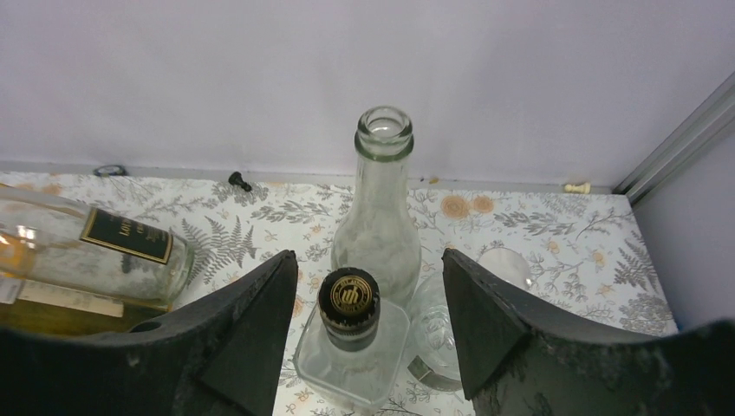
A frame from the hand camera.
[request] What is the Euclidean distance from the gripper fingertips to the black cap located at (350, 303)?
[reply] Around 2.9 cm.
